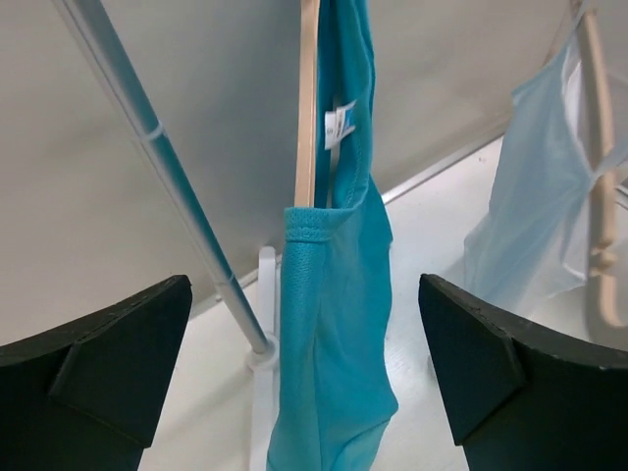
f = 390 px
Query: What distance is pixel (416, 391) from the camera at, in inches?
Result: ~21.8 in
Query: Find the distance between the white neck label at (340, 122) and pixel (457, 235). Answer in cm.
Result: ~54.3 cm
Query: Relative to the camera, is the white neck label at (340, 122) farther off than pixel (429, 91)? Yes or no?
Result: no
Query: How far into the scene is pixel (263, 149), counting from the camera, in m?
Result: ~0.532 m
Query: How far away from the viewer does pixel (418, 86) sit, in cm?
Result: ~62.4 cm
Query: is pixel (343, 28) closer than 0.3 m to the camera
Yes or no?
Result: yes
